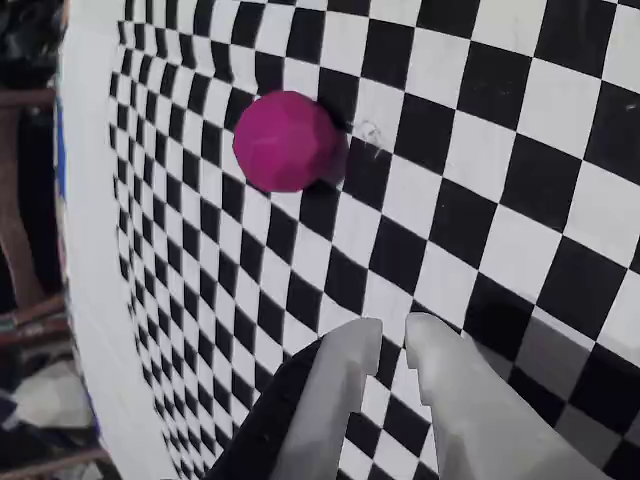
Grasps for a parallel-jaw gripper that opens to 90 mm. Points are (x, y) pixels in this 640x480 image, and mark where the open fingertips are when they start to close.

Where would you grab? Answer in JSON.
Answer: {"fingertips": [[303, 60], [316, 221]]}

